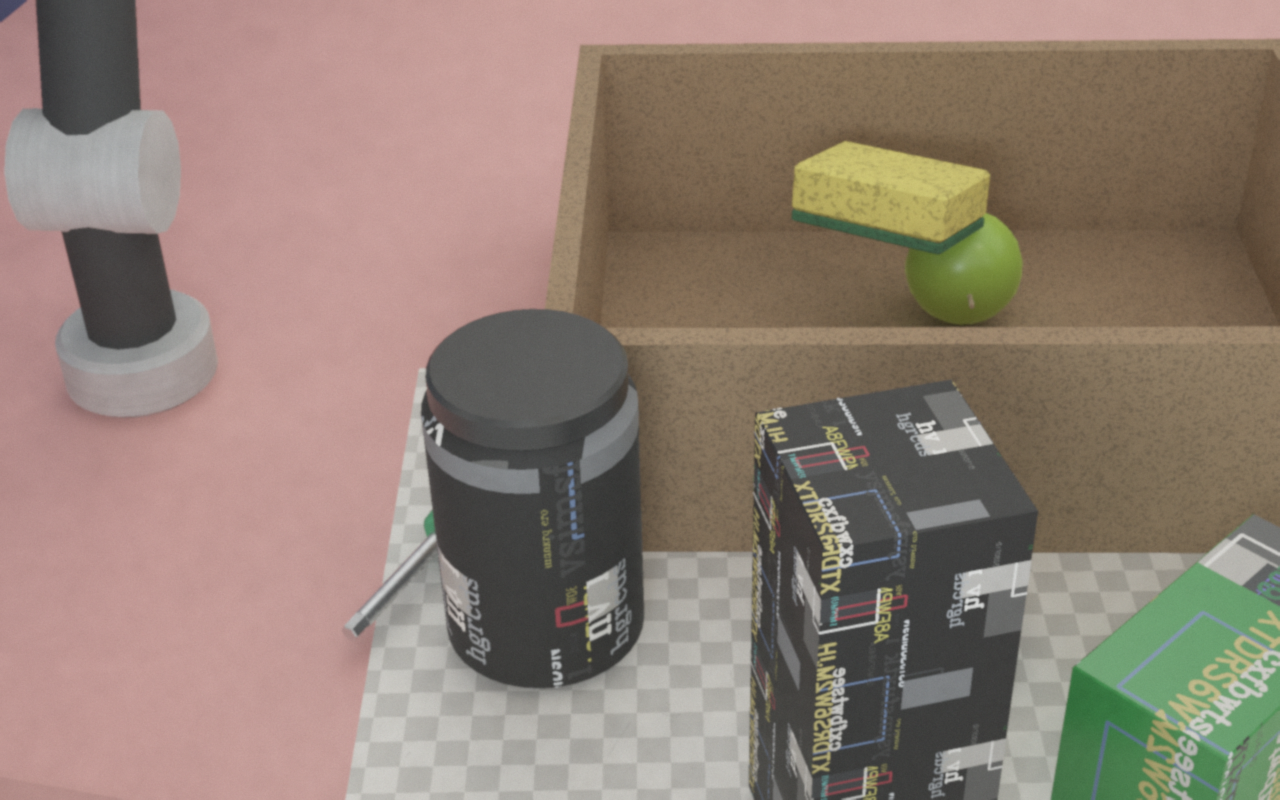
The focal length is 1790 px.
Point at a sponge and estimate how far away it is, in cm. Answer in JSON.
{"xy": [890, 197], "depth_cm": 91.8}
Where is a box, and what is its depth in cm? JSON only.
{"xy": [884, 599], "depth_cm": 58.2}
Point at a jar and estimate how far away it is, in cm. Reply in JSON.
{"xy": [536, 496], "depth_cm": 71.1}
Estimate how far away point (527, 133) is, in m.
1.193
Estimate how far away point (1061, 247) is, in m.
1.057
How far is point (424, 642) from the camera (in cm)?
80.8
